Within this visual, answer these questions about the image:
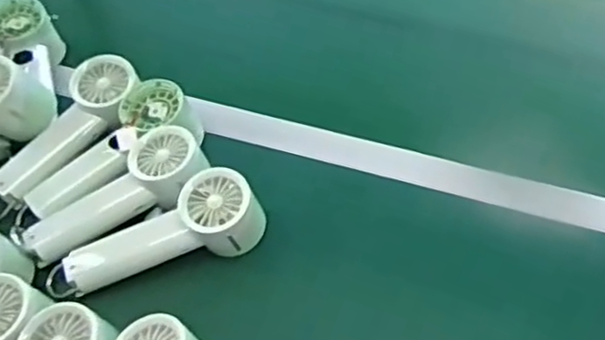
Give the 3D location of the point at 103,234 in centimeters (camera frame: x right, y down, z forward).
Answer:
(-17.9, 6.1, 63.1)

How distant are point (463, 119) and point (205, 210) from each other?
647mm

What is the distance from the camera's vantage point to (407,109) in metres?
1.103

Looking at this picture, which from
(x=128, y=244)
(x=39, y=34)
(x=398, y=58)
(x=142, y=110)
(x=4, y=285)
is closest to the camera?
(x=4, y=285)

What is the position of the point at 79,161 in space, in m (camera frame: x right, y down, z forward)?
(-0.216, -0.008, 0.685)

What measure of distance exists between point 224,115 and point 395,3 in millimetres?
459

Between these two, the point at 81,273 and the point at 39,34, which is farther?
the point at 39,34

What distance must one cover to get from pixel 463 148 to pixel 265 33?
0.395m

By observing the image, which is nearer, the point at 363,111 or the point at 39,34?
the point at 39,34

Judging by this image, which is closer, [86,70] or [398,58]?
[86,70]

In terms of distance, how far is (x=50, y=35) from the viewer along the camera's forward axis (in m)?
0.784

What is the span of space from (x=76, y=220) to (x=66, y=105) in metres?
0.156

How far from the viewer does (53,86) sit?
0.781 meters

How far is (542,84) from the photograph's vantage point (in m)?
1.086

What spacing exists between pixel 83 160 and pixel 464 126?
66.7 cm

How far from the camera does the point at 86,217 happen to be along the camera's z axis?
25.17 inches

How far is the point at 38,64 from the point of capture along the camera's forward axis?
0.775 meters

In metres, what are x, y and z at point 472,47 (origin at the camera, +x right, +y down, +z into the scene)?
(0.288, -0.206, 1.059)

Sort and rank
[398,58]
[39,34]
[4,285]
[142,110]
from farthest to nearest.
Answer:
[398,58] > [39,34] > [142,110] > [4,285]

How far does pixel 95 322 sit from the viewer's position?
523mm

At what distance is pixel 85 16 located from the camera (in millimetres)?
1349

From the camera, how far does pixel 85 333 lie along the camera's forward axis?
20.57 inches

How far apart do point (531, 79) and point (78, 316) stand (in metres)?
0.843
